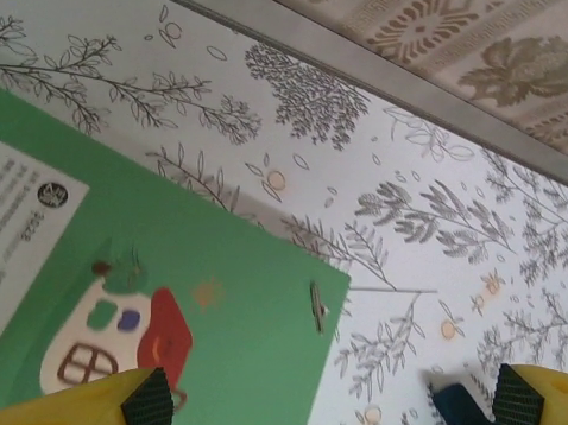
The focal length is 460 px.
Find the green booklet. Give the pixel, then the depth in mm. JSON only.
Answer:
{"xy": [226, 300], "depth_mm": 143}

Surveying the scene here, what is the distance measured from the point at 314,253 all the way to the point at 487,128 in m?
0.16

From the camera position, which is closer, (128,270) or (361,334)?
(128,270)

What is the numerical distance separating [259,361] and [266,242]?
3.8 centimetres

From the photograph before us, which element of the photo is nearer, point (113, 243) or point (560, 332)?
point (113, 243)

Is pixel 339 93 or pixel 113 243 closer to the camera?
pixel 113 243

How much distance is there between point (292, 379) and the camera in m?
0.15

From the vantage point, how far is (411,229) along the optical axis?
0.685ft

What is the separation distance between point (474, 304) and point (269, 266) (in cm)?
12.4

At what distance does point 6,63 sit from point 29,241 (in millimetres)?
56

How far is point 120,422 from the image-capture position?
0.08m

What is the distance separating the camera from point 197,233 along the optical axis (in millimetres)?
143

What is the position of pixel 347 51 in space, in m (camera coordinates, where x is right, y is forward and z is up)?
(0.032, 0.228, 0.080)

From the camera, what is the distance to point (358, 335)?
18.3 cm

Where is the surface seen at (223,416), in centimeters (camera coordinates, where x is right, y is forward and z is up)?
(-1.7, 13.6, -6.0)

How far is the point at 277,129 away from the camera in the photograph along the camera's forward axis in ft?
0.60

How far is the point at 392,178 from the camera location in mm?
209

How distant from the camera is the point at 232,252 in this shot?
14.7 cm
